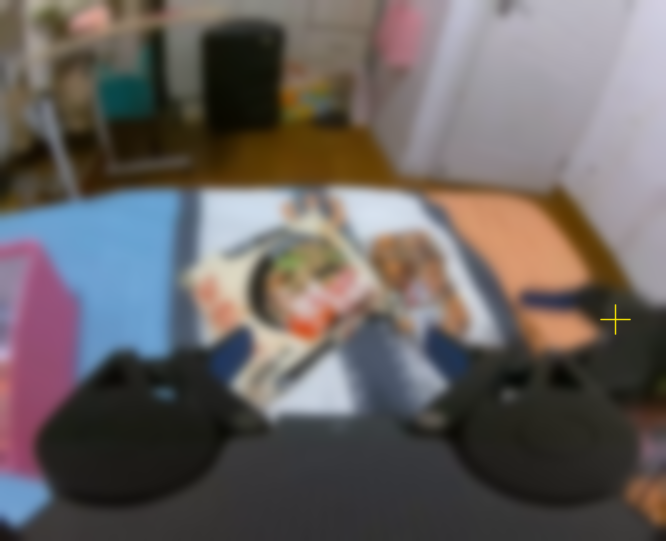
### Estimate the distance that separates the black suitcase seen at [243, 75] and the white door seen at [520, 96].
1.196 meters

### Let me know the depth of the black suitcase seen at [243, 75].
1.147 meters

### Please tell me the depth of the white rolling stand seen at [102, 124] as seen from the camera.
0.850 meters

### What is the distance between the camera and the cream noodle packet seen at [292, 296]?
0.270 meters

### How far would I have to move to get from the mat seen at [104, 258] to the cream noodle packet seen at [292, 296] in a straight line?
0.252 meters

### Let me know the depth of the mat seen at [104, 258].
0.306 meters

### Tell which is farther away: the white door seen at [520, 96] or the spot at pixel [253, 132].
The spot at pixel [253, 132]

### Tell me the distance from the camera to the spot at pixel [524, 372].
0.080 meters

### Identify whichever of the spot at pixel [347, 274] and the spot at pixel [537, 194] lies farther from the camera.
The spot at pixel [537, 194]

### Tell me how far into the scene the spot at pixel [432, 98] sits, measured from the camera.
1.041 meters

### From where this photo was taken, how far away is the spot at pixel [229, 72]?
1.112 meters

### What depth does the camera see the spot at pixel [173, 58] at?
1.117 meters

